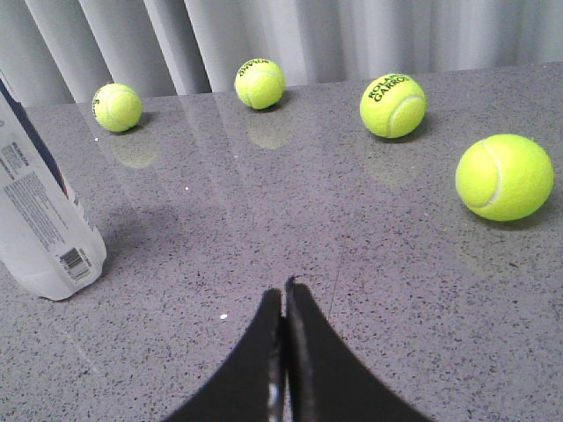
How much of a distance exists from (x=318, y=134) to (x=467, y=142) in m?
0.16

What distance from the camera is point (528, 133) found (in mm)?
434

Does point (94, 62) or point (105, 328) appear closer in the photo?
point (105, 328)

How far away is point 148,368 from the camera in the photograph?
301mm

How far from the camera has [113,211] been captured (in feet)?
1.54

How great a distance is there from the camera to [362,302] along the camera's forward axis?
0.31 metres

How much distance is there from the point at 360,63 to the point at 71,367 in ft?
1.74

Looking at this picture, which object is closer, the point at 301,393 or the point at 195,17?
the point at 301,393

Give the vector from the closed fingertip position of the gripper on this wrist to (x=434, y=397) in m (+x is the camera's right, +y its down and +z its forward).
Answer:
(0.085, 0.080, 0.131)

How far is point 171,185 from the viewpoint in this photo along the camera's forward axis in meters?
0.49

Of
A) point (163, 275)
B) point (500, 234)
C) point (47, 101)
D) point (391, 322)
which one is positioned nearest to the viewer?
point (391, 322)

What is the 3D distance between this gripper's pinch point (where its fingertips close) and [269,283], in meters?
0.23

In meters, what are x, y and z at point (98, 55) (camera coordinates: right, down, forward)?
(-0.307, -0.247, 0.745)

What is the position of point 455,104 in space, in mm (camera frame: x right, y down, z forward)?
(206, -113, 509)

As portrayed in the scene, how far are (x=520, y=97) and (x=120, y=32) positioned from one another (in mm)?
578

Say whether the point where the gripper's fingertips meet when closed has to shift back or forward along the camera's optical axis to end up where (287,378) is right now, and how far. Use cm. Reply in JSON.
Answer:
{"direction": "back", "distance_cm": 2.5}

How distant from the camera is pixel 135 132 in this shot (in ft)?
2.05

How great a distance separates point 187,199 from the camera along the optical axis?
460mm

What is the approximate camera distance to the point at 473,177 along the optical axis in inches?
12.79

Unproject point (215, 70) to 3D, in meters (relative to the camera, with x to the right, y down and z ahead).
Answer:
(-0.101, -0.206, 0.687)

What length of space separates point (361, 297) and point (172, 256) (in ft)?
0.57

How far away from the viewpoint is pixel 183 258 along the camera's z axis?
38.5 cm

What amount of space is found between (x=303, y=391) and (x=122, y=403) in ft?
0.84

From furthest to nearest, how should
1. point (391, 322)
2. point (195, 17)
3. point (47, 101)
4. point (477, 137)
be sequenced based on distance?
point (47, 101) > point (195, 17) > point (477, 137) > point (391, 322)

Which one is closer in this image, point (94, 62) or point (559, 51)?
point (559, 51)

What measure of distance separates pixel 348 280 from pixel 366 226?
6.2cm

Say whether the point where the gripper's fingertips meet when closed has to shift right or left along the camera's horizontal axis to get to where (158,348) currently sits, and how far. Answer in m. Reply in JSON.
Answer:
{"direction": "left", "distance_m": 0.089}
